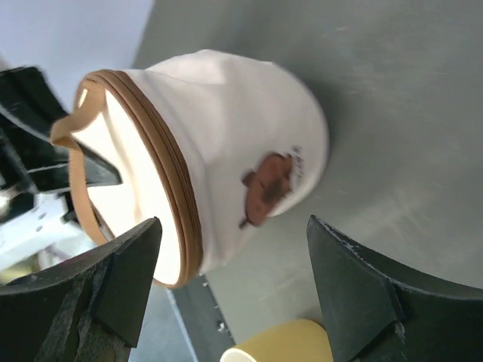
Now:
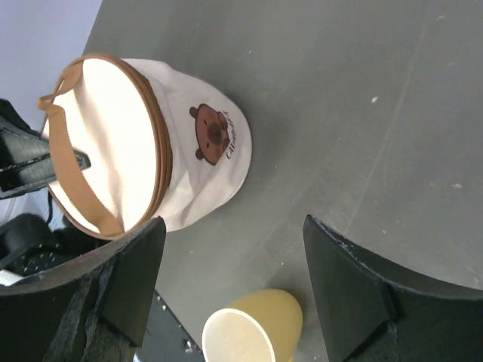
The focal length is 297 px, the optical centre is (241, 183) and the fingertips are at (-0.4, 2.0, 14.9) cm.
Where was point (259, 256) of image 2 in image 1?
[303, 279]
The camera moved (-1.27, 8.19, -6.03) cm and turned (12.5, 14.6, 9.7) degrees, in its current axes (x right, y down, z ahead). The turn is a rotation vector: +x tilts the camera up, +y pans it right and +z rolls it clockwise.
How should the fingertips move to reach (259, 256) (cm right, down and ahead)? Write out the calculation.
Same point in image 1: (303, 279)
Lens distortion: small
Without the rotation = (303, 279) rotated by (-12.5, -14.6, -9.7) degrees = (251, 347)
Parallax in y = 347 - 256 = 91 px
Pixels from centre = 347 - 183 = 164 px
Depth = (focal length × move down - pixels from centre × move ahead) / parallax = (297 × 8.19 - 164 × (-6.03)) / 91 = (2432.43 - (-988.92)) / 91 = 3421.35 / 91 = 37.6 cm
Right of the camera = (x - centre x) × depth / focal length = (259 - 241) × 37.6 / 297 = 2.3 cm
Down from the camera = (y - centre y) × depth / focal length = (256 - 183) × 37.6 / 297 = 9.2 cm
From the fingertips = (right, down, depth) - fingertips = (2.3, 9.2, 37.6) - (-0.4, 2.0, 14.9) = (2.7, 7.2, 22.7) cm
If I closed now, would that point be between the fingertips? no
